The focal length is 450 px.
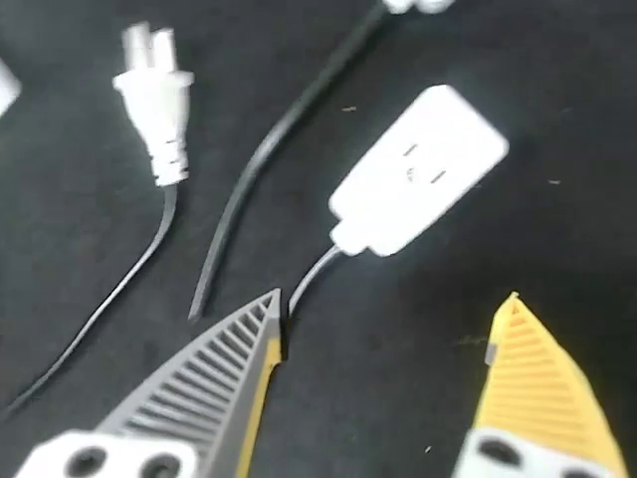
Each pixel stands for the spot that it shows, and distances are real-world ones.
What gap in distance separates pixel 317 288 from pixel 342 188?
1.56 inches

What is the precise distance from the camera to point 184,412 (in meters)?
0.084

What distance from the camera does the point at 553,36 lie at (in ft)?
0.500

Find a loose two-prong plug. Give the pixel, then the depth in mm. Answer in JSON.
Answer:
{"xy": [154, 89], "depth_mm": 159}

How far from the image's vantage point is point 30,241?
188 mm

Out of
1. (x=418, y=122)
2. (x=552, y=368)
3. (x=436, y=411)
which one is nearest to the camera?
(x=552, y=368)

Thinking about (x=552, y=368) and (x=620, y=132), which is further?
(x=620, y=132)

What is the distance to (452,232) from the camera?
0.160 m

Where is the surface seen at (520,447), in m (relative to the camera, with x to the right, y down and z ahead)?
(0.034, 0.034, 0.072)

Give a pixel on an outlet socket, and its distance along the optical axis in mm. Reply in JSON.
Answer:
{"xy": [418, 168], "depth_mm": 142}

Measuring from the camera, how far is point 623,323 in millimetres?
153

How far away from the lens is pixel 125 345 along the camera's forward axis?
0.183m

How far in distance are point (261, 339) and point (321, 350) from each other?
6.9 cm

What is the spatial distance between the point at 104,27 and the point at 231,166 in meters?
0.076

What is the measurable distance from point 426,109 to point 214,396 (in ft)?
0.341

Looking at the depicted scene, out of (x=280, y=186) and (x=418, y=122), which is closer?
(x=418, y=122)

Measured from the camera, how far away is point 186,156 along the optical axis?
6.91 inches

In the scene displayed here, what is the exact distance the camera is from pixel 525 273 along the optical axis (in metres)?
0.157

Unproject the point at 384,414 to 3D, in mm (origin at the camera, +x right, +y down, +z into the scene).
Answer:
(28, 66, 166)
